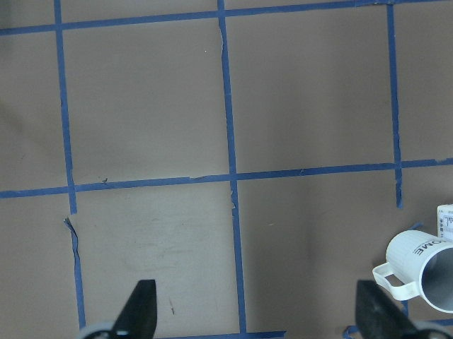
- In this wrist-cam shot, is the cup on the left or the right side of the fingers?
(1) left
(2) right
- (2)
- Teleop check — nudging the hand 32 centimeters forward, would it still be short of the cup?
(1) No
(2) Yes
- (1)
